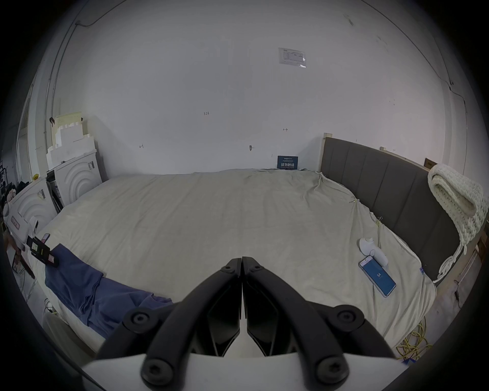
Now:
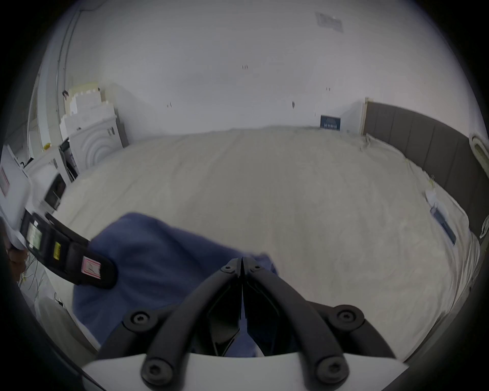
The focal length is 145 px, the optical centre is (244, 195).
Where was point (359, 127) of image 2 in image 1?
[317, 164]
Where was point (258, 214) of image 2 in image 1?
[178, 273]
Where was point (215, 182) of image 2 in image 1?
[158, 244]
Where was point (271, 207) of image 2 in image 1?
[187, 268]
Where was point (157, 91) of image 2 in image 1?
[131, 131]
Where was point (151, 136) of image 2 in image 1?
[126, 173]
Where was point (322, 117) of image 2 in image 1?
[279, 157]
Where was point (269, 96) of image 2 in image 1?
[228, 141]
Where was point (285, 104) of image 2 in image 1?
[243, 147]
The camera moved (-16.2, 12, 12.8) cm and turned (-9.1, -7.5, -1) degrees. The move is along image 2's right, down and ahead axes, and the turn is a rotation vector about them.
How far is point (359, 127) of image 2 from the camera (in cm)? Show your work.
In image 1: (317, 164)
Lens distortion: too large to triangulate
Depth ≈ 86.8 cm
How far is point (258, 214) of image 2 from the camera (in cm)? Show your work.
In image 1: (178, 273)
Lens distortion: too large to triangulate
Depth ≈ 25.3 cm
